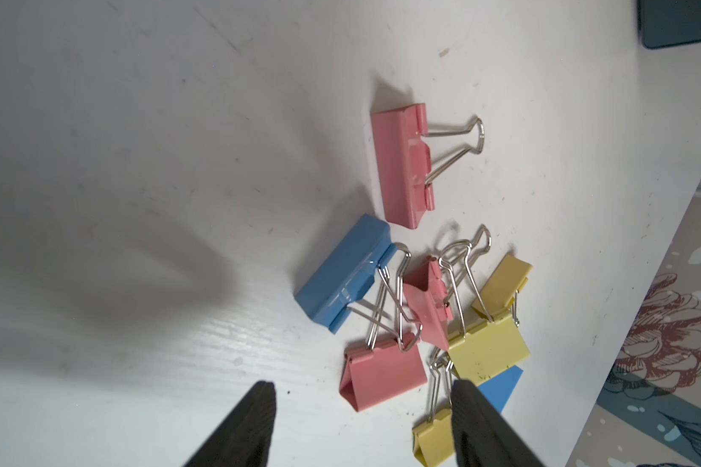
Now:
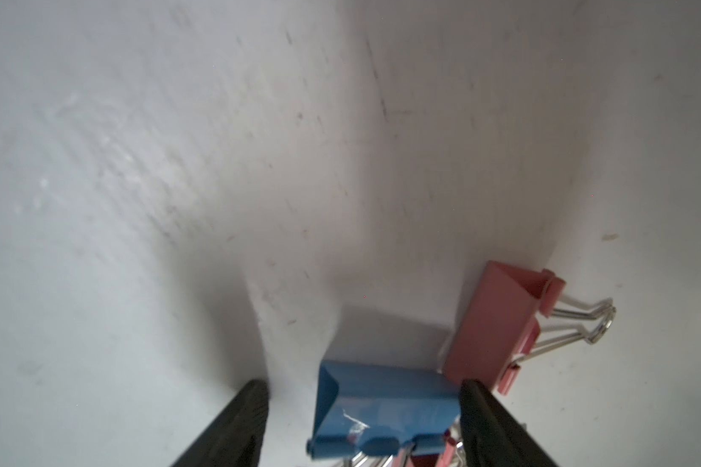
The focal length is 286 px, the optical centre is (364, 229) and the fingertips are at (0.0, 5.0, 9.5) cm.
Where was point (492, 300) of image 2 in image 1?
[386, 142]
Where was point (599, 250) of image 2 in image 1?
[443, 65]
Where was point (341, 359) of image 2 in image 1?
[324, 258]
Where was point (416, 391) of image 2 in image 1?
[366, 244]
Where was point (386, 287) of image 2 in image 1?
[319, 172]
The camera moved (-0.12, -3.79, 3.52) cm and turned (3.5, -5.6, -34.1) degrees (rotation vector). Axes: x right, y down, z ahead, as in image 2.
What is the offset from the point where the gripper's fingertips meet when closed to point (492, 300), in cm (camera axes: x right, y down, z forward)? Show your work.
Match in image 1: (386, 142)
Lens distortion: small, but non-square pixels can throw off triangulation
Depth ≈ 9.7 cm
Right of the camera ≈ 4.3 cm
Down from the camera ≈ 2.2 cm
Offset = (right, down, depth) - fingertips = (4.3, 2.2, 9.7) - (0.0, 5.0, 9.5) = (4.3, -2.8, 0.2) cm
If I closed now, would that point be between the fingertips? no
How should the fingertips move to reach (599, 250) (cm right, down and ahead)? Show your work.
Match in image 1: (443, 65)
Lens distortion: small, but non-square pixels can throw off triangulation
Depth ≈ 11.0 cm
Right of the camera = (x - centre x) × depth / focal length = (599 - 364) × 11.0 / 286 = 9.0 cm
Down from the camera = (y - centre y) × depth / focal length = (250 - 229) × 11.0 / 286 = 0.8 cm
Offset = (right, down, depth) - fingertips = (9.0, 0.8, 11.0) - (0.0, 5.0, 9.5) = (9.0, -4.2, 1.5) cm
If I closed now, would that point be between the fingertips? no
